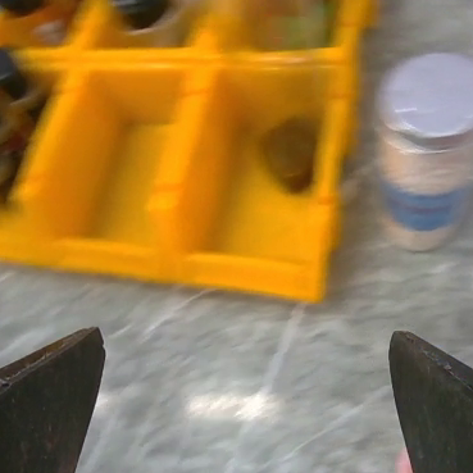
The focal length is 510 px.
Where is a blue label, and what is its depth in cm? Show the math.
Position in the image: (418, 212)
Opposite edges: (386, 205), (461, 210)
Size in the image = √((461 - 386)² + (210 - 205)²) = 75 px
Real size ≈ 5.1 cm
Depth = focal length · real size / size in the image = 510 · 5.1 / 75 = 34.7 cm
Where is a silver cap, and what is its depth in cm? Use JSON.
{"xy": [437, 96], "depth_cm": 26.8}
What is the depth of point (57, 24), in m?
0.462
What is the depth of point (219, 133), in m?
0.427
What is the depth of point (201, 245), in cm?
42.0
